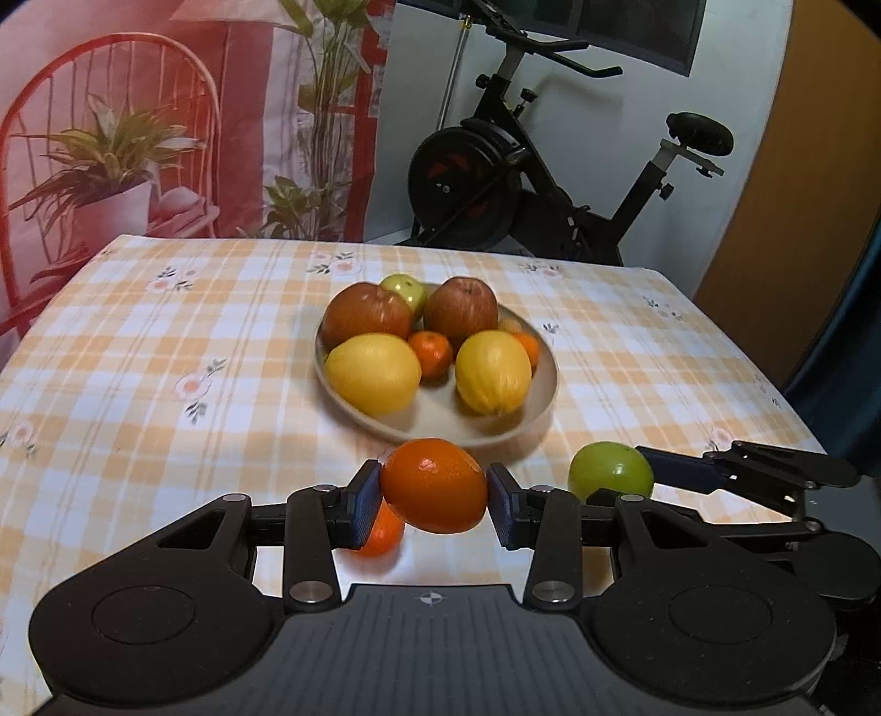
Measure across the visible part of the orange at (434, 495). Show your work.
True size ≈ 3.4 cm
Opposite edges: (434, 438), (434, 532)
Size in the image = 532 − 438 = 94 px
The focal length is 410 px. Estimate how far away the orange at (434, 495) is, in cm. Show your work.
Distance from the camera = focal length × true size / size in the image = 410 × 3.4 / 94 = 14.8 cm
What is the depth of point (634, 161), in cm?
118.2
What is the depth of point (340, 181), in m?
0.921
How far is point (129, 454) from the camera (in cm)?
22.5
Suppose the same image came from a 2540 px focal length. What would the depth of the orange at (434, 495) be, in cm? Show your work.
Distance from the camera = focal length × true size / size in the image = 2540 × 3.4 / 94 = 91.9 cm
